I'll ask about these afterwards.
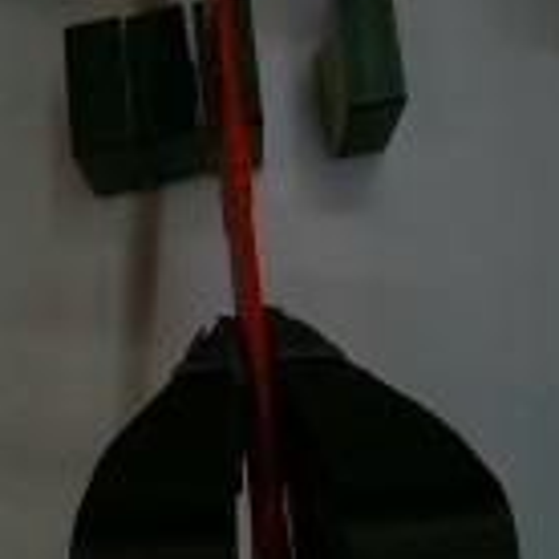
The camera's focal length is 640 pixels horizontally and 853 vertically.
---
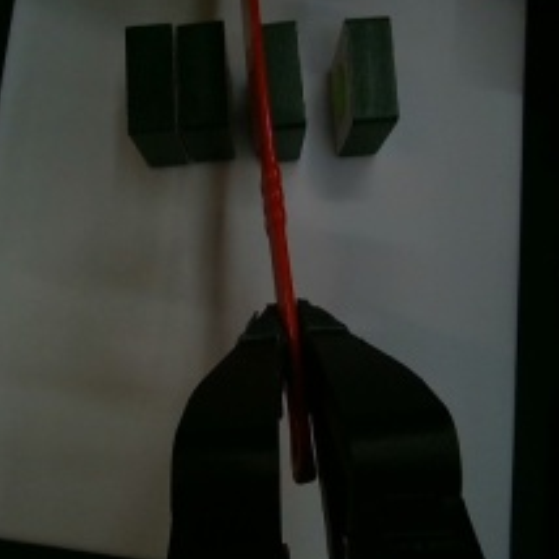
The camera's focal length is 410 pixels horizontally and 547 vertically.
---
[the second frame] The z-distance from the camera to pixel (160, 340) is 20.1 cm.
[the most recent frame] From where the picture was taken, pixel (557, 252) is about 21.2 cm away.
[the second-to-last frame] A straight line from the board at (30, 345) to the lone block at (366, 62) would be 14.6 cm long.
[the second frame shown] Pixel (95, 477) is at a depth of 19.6 cm.
